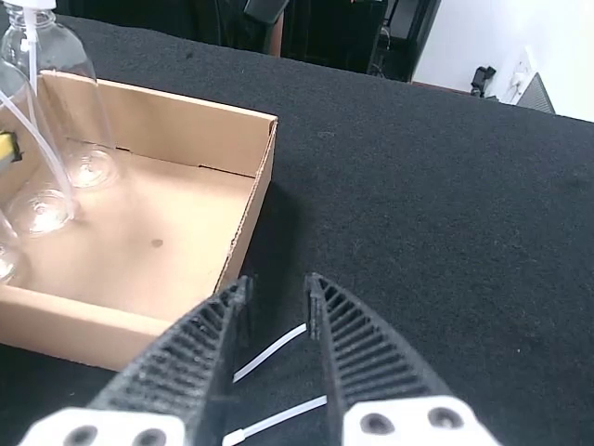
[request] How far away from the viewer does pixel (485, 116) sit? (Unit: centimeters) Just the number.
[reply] 44.6
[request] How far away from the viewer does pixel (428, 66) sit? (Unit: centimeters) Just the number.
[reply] 172.4
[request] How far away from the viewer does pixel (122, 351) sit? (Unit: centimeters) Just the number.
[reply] 21.1
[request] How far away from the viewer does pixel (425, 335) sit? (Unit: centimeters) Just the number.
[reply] 27.0
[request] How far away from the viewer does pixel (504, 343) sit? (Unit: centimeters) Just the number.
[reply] 27.2
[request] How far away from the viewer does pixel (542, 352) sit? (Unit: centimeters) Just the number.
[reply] 27.1
